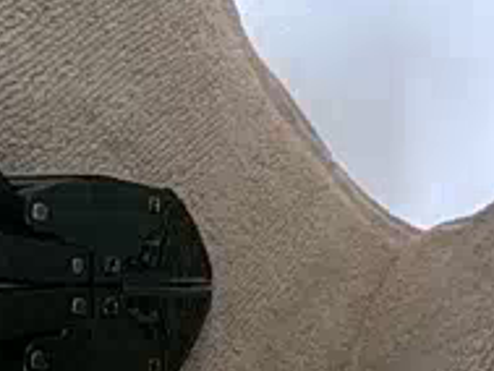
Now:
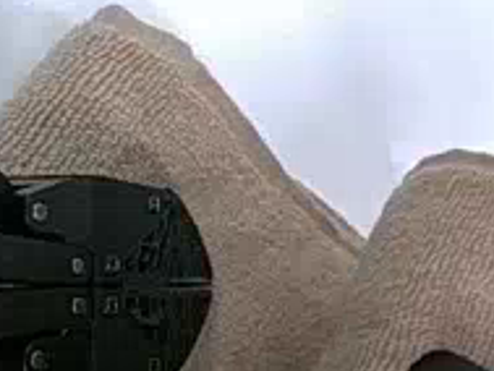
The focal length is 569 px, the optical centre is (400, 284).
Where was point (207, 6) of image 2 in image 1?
out of view
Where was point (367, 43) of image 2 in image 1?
out of view
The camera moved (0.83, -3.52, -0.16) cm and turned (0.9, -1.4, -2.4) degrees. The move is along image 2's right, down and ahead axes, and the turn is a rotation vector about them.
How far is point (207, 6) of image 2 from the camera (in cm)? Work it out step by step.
Same point in image 1: out of view, so can't triangulate
Depth by eye: about 23.0 cm
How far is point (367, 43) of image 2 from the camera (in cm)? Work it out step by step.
Same point in image 1: out of view, so can't triangulate
Depth by eye: about 29.6 cm
